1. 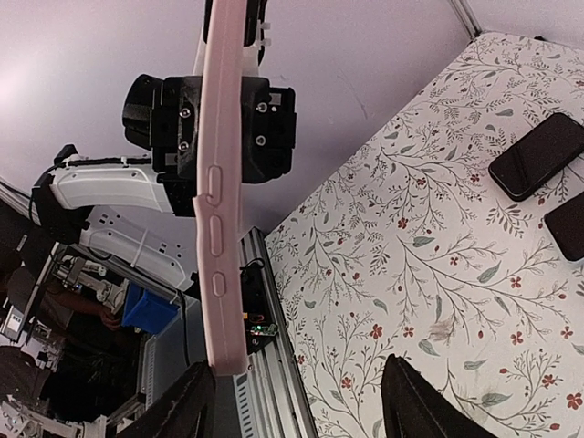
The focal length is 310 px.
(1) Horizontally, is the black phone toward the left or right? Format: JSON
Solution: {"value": "right"}
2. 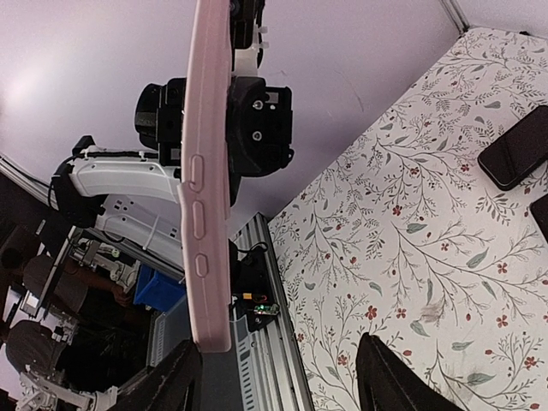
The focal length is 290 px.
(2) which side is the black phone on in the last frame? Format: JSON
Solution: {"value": "right"}
